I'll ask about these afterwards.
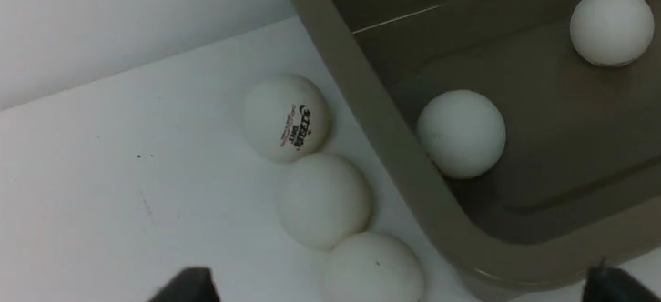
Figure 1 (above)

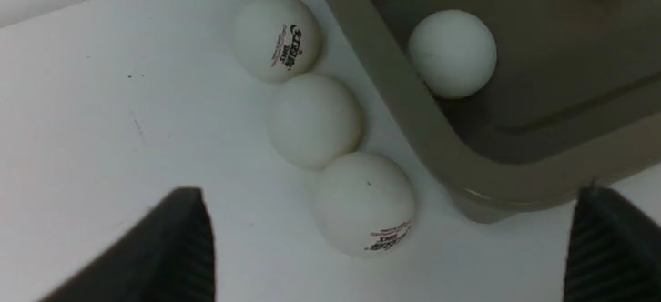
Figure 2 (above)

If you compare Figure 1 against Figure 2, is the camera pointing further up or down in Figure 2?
down
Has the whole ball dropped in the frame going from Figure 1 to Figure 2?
no
